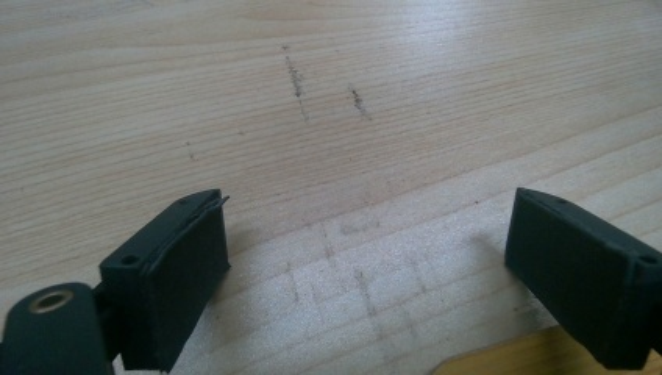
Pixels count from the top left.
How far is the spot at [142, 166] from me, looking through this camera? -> About 11.7 centimetres from the camera.
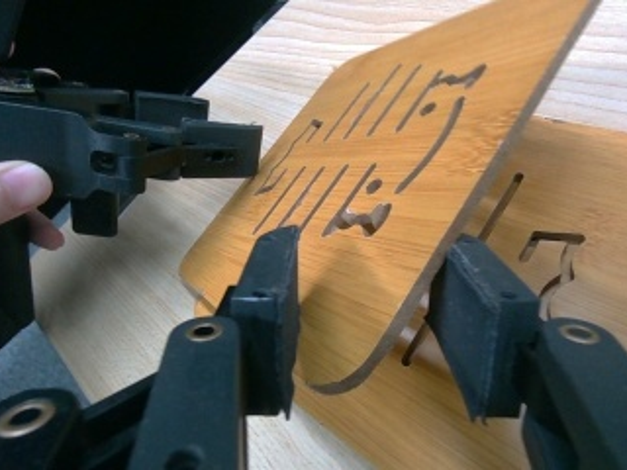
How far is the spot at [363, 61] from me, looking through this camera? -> About 19.5 centimetres from the camera.
